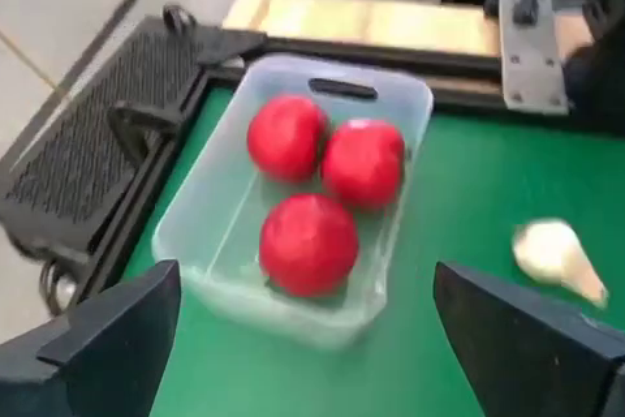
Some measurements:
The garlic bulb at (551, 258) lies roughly 23.5 cm from the fingertips.
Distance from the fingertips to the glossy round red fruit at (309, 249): 14.9 cm.
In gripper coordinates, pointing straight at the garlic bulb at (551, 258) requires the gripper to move down.
